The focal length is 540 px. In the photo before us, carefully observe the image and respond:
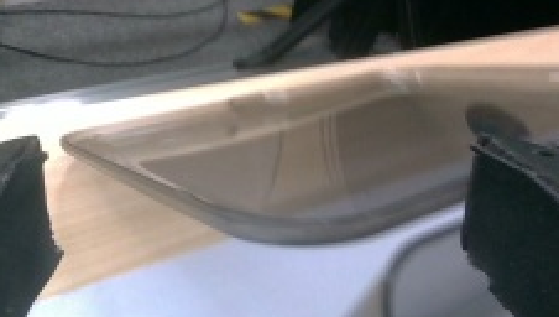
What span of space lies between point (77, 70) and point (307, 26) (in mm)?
592

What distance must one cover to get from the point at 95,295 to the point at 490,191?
129mm

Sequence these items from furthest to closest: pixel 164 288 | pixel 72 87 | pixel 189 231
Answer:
pixel 72 87 > pixel 189 231 > pixel 164 288

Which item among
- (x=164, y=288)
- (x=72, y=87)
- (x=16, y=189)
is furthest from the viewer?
(x=72, y=87)

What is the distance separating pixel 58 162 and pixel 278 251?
10.0 centimetres

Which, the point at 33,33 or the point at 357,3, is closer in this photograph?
the point at 33,33

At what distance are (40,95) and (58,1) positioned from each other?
36.6 cm

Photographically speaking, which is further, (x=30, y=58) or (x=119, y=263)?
(x=30, y=58)

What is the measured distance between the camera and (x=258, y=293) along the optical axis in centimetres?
19.8

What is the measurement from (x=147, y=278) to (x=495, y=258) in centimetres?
12.3

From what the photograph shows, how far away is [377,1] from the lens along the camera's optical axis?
4.535 ft

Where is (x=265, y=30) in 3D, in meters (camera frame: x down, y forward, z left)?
(-0.371, 1.559, 0.043)

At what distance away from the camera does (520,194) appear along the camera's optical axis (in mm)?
90

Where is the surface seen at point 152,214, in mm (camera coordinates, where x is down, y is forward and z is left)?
(22, 208, 50)

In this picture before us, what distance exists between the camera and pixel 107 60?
125.7cm

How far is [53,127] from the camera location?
23.9 cm

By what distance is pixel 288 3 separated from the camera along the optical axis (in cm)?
170.1

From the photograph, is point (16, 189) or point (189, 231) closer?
point (16, 189)

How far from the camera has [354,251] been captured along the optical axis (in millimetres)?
226

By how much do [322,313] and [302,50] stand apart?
134.4cm

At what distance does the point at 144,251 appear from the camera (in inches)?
7.64

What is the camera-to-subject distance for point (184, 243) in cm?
20.1

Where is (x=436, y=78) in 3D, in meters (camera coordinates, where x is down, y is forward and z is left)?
(-0.056, 0.386, -0.106)
